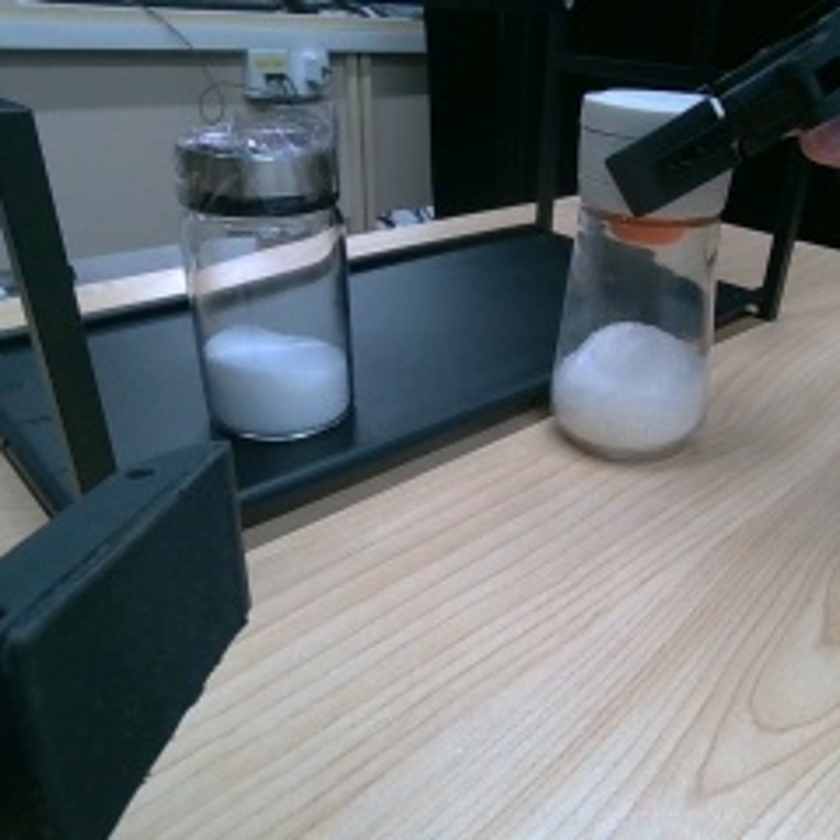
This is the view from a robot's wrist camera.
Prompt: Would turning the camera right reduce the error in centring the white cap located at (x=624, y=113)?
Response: yes

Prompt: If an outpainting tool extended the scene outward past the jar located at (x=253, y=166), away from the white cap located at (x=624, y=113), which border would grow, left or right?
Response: left

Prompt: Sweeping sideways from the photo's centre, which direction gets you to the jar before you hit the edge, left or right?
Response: left

